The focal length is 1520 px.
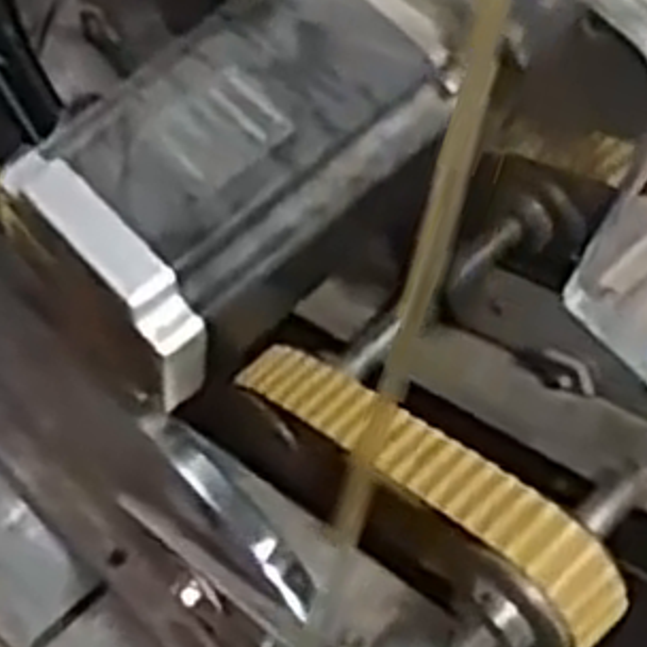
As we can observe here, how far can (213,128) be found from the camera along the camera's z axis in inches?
19.32

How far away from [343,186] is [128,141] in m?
0.072

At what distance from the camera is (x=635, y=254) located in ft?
2.384

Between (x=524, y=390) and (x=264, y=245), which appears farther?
(x=524, y=390)

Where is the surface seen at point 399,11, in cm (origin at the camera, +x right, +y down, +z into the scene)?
(2.5, -10.4, 50.6)

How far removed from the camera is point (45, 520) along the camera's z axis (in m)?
0.760

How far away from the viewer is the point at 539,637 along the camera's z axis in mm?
546

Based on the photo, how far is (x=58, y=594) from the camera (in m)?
0.757

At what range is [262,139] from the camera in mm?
489

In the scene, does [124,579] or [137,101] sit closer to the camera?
[137,101]

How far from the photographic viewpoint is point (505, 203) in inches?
26.84

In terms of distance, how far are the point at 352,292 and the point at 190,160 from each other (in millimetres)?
210

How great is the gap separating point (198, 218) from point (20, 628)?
35.1 centimetres

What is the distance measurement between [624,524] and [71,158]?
0.240m

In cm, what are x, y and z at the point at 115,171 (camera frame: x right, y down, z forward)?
(-6.6, -4.8, 47.9)

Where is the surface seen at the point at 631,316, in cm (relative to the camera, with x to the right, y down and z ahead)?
(14.6, -0.4, 73.4)

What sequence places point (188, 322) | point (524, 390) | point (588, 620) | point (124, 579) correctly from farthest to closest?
point (124, 579) → point (524, 390) → point (588, 620) → point (188, 322)

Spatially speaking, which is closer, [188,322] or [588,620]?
[188,322]

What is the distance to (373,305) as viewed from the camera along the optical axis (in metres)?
0.690

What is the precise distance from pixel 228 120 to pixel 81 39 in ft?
0.998

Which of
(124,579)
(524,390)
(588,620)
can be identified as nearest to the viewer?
(588,620)

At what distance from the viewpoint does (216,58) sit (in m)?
0.499

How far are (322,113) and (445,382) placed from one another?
220 millimetres
